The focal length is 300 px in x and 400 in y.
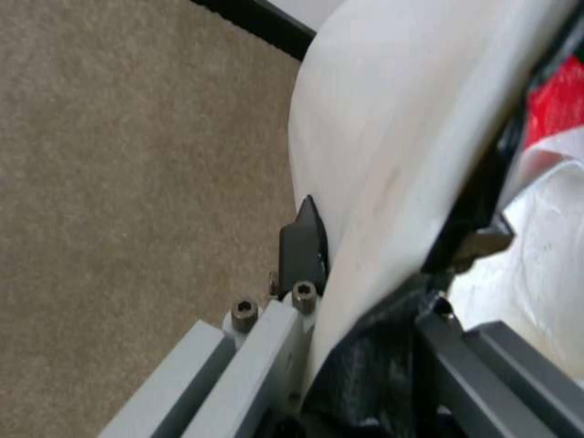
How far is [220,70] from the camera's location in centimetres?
42.9

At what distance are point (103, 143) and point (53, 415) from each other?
0.698ft

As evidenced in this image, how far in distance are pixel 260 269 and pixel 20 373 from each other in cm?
25.0

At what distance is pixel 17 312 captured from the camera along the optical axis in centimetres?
27.7

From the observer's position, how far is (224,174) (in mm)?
401

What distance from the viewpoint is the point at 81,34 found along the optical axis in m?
0.351

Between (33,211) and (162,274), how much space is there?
133 mm

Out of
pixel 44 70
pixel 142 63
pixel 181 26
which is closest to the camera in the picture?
pixel 44 70

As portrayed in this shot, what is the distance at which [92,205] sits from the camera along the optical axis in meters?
0.322

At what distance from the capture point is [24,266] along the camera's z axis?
285mm

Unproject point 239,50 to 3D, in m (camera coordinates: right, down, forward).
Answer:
(-0.079, -0.193, 0.451)

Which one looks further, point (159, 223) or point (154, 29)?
point (154, 29)

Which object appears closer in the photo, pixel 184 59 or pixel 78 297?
pixel 78 297

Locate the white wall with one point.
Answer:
(307, 8)

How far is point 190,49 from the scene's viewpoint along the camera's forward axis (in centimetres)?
41.4

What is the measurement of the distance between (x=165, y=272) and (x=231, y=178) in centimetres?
12.5

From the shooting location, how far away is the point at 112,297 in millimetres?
314

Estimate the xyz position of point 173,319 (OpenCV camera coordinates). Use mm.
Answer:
(-134, 86, 338)
